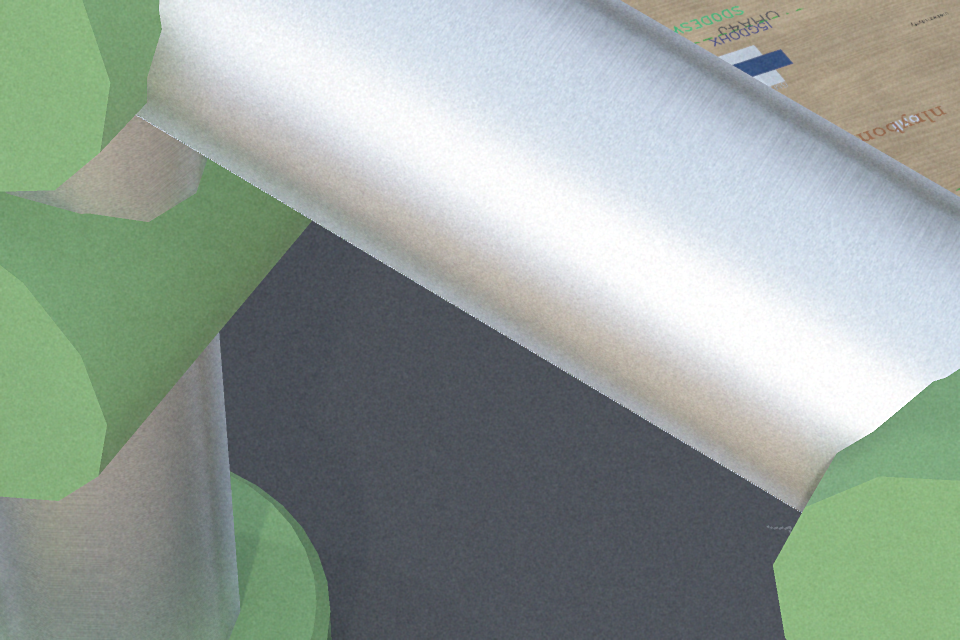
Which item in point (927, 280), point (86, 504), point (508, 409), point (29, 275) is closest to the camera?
point (927, 280)

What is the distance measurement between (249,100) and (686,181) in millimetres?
93

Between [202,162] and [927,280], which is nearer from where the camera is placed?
[927,280]

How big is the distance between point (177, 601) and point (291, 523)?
8.0cm

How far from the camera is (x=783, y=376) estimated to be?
0.533 m

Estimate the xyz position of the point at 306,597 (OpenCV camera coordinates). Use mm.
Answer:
(-52, 83, 794)

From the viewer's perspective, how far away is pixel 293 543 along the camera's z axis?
808 mm

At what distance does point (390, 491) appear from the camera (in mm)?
868

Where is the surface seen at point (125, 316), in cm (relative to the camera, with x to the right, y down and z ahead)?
(-8.3, -0.1, 62.2)

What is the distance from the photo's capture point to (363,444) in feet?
2.893

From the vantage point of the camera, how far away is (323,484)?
869 millimetres

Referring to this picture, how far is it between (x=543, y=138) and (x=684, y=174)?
2.9 centimetres

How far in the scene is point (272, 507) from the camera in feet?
2.681

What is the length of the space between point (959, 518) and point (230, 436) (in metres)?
0.415

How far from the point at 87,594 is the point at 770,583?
0.765 ft

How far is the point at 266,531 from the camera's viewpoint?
2.660 feet

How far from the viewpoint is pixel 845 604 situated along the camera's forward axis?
541 mm

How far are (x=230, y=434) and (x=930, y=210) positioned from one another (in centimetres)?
38.8

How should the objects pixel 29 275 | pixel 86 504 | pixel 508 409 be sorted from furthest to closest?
pixel 508 409 > pixel 86 504 > pixel 29 275

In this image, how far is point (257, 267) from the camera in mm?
676

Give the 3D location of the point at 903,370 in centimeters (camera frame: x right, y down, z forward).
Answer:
(8.4, 1.0, 52.8)

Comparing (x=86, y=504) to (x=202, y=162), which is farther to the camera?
(x=86, y=504)

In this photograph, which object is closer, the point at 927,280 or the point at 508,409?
the point at 927,280
